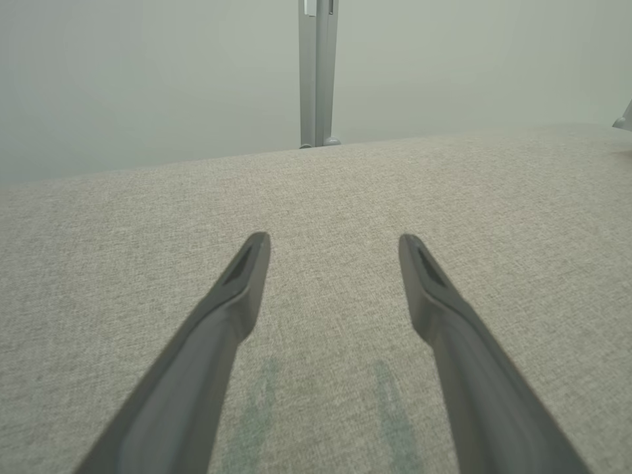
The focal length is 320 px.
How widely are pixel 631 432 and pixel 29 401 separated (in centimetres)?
23.8

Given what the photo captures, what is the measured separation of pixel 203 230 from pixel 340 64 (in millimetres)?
522

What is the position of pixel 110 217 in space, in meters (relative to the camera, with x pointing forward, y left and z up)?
(0.220, 0.140, 0.013)

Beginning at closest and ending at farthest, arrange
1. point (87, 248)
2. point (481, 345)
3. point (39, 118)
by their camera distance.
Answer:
point (481, 345)
point (87, 248)
point (39, 118)

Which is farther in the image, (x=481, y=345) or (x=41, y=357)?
(x=41, y=357)

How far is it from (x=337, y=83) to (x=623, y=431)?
633mm

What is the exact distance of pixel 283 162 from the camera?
309 mm

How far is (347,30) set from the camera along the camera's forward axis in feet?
1.861

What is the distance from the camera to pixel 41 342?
14.4cm

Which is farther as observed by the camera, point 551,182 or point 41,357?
point 551,182

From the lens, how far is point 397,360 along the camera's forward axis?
141mm

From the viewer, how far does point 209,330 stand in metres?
0.073

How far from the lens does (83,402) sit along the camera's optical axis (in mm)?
125

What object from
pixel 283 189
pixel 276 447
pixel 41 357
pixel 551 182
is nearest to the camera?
pixel 276 447

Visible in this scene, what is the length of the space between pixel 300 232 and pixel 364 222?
4.5 centimetres

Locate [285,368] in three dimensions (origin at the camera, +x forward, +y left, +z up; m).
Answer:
(0.138, 0.013, -0.055)

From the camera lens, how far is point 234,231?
0.209 metres

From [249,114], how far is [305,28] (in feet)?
0.575

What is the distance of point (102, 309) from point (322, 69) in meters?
0.571

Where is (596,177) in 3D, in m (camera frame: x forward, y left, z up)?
(0.292, -0.267, 0.057)

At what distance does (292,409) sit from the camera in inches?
4.93

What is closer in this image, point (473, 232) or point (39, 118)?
point (473, 232)

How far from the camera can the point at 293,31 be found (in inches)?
21.06
